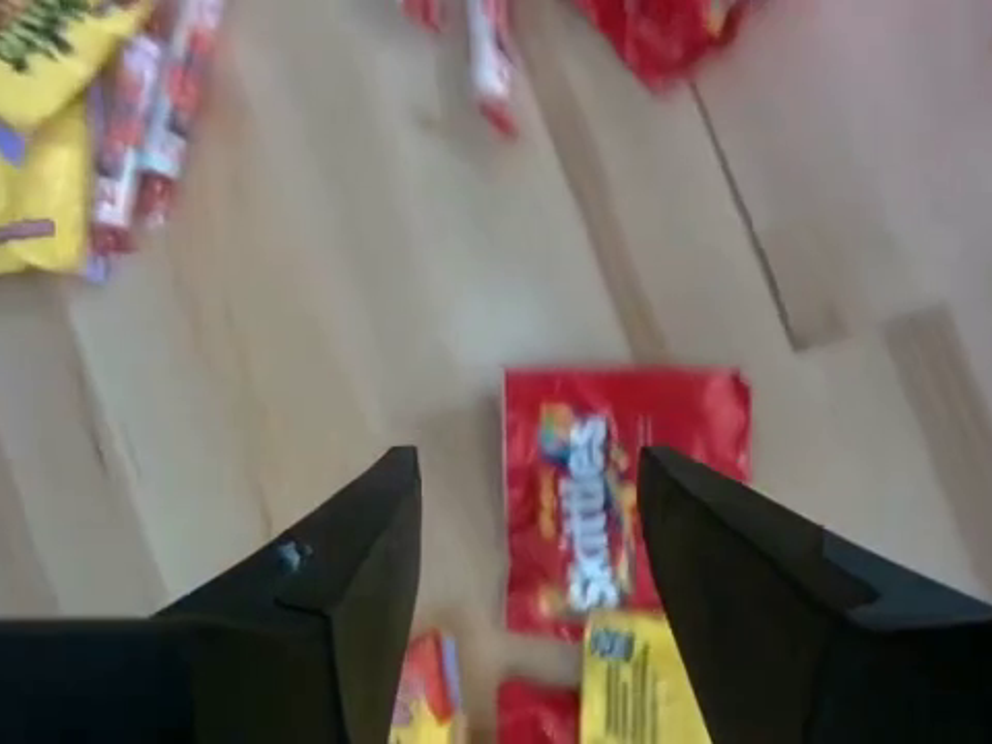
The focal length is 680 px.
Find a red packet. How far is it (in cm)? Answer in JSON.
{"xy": [585, 414], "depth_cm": 20.3}
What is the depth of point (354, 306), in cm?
22.0
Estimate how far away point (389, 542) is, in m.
0.08
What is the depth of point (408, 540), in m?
0.09
